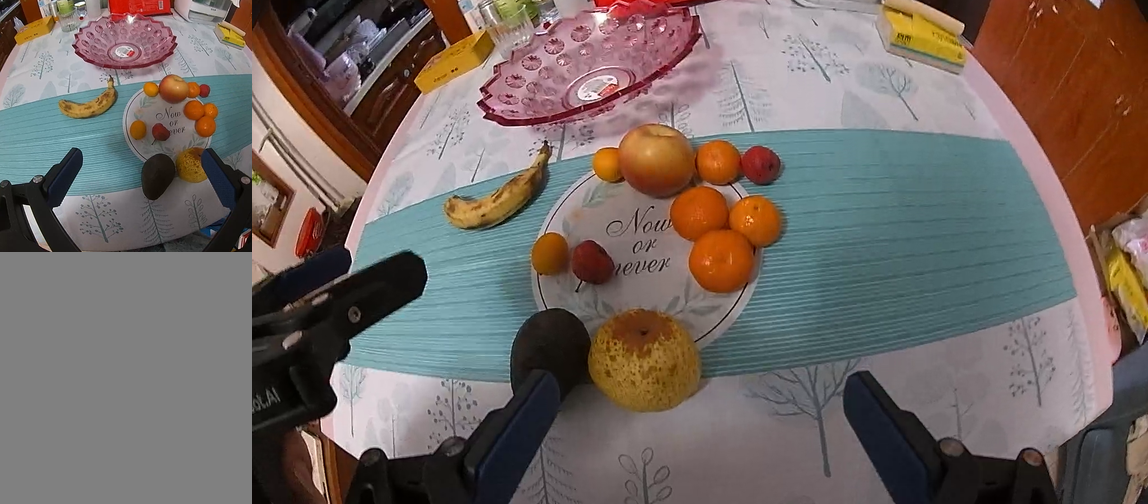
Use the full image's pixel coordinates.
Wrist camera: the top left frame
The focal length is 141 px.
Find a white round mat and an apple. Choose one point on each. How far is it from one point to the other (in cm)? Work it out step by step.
White round mat: at (171, 119), depth ≈ 30.2 cm
Apple: at (173, 89), depth ≈ 27.6 cm
Offset across the image ≈ 6.1 cm
Depth offset = 30.2 - 27.6 = 2.6 cm
Total distance = √(offset across the image² + depth offset²) = √(6.1² + 2.6²) = 6.6 cm
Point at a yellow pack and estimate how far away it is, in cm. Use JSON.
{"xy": [229, 36], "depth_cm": 45.0}
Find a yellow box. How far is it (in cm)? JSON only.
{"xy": [34, 29], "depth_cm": 39.2}
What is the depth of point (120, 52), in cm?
38.2
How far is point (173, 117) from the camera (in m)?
0.30
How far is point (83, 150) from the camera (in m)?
0.25
